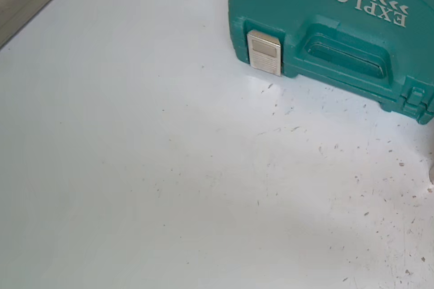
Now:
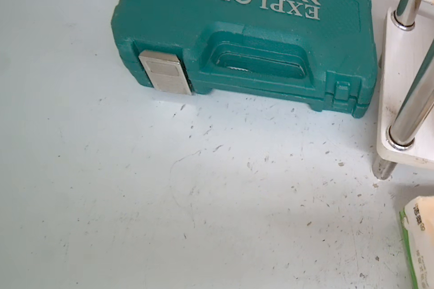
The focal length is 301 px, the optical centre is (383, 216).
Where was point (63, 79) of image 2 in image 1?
[174, 43]
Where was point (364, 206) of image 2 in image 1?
[417, 208]
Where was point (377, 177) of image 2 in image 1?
[432, 182]
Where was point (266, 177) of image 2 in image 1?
[333, 163]
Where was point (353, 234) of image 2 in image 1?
[404, 232]
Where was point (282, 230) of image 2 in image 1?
[342, 215]
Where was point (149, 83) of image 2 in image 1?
[247, 59]
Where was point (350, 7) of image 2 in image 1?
out of view
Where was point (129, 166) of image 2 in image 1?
[219, 130]
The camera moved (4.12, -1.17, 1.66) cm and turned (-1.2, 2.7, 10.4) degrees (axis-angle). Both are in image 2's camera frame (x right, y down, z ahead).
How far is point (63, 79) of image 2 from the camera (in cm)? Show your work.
Match in image 1: (174, 43)
Lens distortion: small, but non-square pixels can throw off triangulation
Depth ≈ 28.2 cm
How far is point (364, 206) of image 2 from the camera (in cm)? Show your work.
Match in image 1: (417, 208)
Lens distortion: small
Without the rotation = (417, 208) rotated by (1.2, -2.7, -10.4) degrees = (400, 197)
Shift in x = 400 − 364 = 36 px
Pixels from centre = 400 − 383 = 17 px
Depth = (focal length × move right − pixels from centre × move ahead) ÷ shift = (301 × 4.12 − 17 × 1.66) ÷ 36 = (1240.12 − 28.22) ÷ 36 = 1211.9 ÷ 36 = 33.7 cm
